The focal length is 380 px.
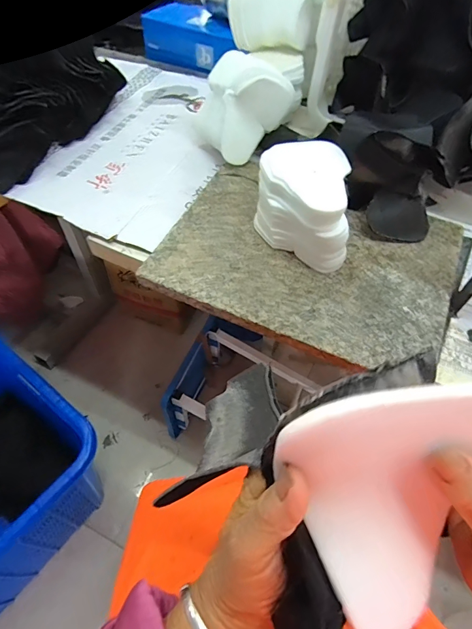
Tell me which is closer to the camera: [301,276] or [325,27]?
[301,276]

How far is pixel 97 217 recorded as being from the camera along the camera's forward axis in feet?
1.95

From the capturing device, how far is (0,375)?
97.2 cm

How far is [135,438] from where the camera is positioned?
1.09m

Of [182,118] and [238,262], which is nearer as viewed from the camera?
[238,262]

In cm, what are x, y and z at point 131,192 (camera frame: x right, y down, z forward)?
(-17.5, -20.3, 63.5)

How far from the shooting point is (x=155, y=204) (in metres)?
0.62

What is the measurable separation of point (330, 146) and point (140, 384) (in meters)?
0.94

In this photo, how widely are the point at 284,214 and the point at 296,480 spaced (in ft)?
1.28

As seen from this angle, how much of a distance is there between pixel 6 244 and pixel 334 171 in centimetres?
99.7

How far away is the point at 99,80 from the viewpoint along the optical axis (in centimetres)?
70.4

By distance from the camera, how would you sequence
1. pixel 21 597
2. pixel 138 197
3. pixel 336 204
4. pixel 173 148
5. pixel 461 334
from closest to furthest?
pixel 336 204 < pixel 461 334 < pixel 138 197 < pixel 173 148 < pixel 21 597

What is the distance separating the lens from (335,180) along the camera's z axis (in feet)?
1.57

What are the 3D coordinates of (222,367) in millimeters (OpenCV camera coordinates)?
(-43, 171, 1224)

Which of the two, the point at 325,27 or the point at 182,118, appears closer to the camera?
the point at 325,27

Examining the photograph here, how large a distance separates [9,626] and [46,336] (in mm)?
808

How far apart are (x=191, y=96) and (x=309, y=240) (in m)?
0.53

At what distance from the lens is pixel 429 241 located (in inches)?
21.93

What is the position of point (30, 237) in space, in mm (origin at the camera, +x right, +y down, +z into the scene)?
(-683, -255, 1265)

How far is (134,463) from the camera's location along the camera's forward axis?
1.07 m

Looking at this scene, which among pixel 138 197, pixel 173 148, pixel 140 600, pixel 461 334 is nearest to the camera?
pixel 140 600

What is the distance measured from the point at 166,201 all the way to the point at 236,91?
19.8cm

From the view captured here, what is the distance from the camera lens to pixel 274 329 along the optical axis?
474 mm
